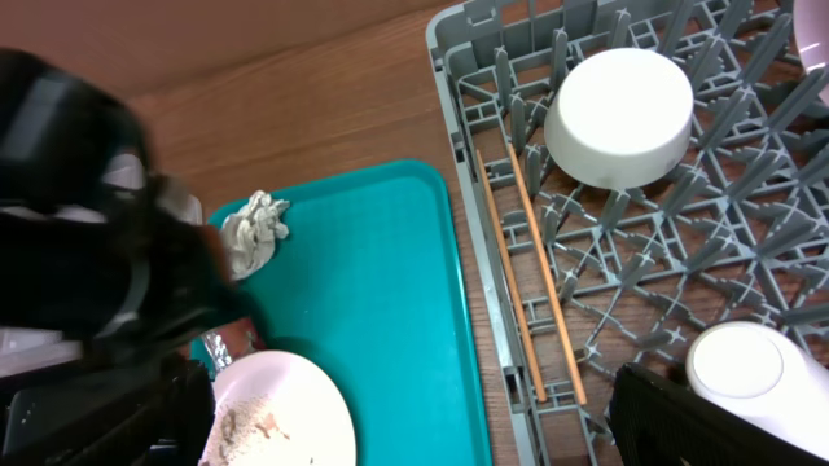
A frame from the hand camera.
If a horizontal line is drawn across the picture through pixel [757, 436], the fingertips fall above it.
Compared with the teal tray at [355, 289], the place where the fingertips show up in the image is lower.
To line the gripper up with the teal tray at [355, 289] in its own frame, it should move 2.3 inches to the left and 6.5 inches down.
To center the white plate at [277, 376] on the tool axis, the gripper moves 5.3 inches to the left and 9.2 inches down.
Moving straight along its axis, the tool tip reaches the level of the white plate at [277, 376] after 9.7 inches.
